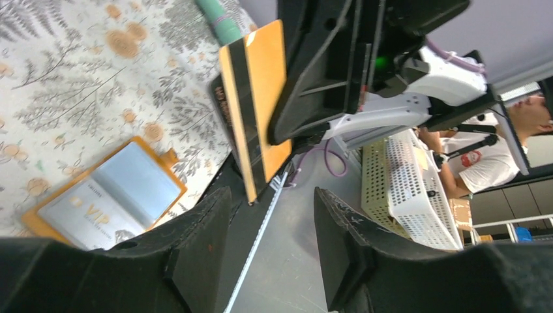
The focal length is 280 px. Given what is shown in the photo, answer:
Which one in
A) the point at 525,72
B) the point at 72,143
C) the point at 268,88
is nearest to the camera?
the point at 268,88

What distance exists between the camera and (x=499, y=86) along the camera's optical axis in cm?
63.7

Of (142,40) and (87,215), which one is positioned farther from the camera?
(142,40)

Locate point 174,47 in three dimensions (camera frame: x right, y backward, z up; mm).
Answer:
(-182, -489, 197)

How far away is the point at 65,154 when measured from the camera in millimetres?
317

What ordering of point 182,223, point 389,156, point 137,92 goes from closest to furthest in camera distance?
point 182,223 < point 137,92 < point 389,156

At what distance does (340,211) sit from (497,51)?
0.732 metres

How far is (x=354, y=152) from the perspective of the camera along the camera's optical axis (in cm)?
90.1

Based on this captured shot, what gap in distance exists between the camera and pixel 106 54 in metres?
0.392

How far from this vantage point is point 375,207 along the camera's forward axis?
77.0cm

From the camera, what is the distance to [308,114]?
0.187 metres

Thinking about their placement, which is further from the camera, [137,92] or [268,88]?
[137,92]

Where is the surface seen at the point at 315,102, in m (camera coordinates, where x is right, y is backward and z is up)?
(0.026, -0.192, 0.039)

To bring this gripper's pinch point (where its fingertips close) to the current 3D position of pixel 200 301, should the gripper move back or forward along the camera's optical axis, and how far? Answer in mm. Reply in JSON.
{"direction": "back", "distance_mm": 69}

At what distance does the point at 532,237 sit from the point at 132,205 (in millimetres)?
4561

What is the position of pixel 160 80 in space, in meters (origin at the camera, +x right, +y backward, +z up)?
(-0.187, -0.446, 0.126)

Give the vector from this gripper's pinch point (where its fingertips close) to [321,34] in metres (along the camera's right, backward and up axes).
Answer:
(0.028, -0.019, 0.094)

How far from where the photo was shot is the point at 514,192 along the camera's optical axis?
12.420 ft

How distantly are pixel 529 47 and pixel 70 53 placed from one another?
838mm

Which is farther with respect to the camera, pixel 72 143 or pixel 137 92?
pixel 137 92

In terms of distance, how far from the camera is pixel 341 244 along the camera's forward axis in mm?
79

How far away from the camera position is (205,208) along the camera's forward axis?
0.358 feet

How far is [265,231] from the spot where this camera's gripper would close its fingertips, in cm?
37.2

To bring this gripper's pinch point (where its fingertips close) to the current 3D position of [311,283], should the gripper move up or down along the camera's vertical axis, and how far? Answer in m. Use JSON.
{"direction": "down", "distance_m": 0.226}

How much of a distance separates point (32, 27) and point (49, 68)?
0.053m

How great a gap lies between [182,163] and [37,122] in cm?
17.7

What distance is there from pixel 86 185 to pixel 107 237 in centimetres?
6.4
